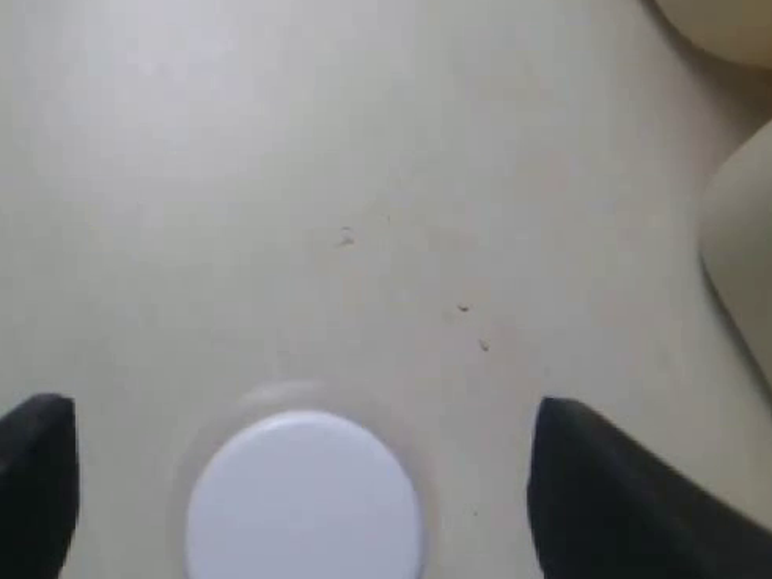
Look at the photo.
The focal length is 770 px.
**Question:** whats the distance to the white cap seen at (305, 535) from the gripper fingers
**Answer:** ~14mm

